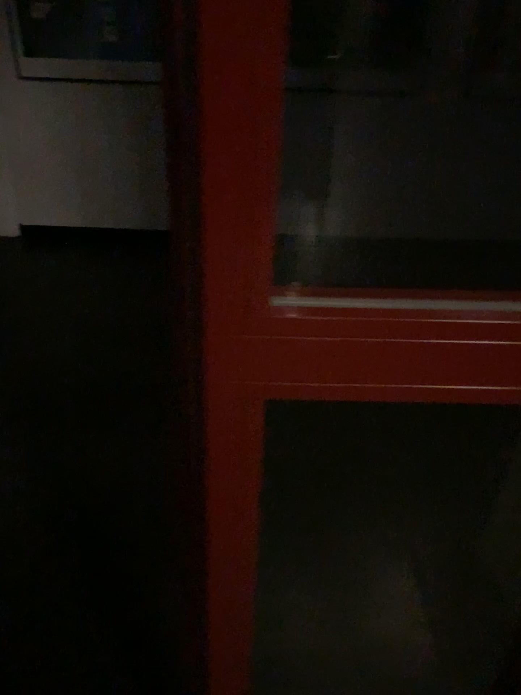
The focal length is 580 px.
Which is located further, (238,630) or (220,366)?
(238,630)

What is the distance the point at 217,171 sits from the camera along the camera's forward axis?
0.43 meters

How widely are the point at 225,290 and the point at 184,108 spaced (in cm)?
14

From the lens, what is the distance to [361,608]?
1.46 m

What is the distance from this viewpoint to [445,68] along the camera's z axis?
2859mm

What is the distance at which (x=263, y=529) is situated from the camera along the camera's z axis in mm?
1682

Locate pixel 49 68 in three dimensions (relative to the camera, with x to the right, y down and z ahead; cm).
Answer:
(-103, -133, 282)

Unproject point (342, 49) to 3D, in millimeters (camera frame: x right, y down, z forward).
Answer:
(400, -1411, 2795)

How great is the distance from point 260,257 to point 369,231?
2.95 m

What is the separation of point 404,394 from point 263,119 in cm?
28

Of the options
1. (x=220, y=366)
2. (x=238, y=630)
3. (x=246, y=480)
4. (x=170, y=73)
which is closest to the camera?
(x=170, y=73)

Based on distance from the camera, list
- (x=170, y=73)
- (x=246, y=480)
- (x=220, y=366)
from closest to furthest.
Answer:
(x=170, y=73) → (x=220, y=366) → (x=246, y=480)

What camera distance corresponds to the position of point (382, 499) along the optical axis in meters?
1.77

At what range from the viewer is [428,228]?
330cm

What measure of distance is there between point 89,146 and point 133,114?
0.30 m

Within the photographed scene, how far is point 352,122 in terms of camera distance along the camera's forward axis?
118 inches

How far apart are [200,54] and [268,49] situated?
0.05 meters

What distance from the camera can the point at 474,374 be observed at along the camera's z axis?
0.53m

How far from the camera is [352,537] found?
5.41ft

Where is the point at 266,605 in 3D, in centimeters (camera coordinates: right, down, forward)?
(2, 67, 146)

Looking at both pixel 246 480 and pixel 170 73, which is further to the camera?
pixel 246 480

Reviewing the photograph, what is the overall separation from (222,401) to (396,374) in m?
0.16
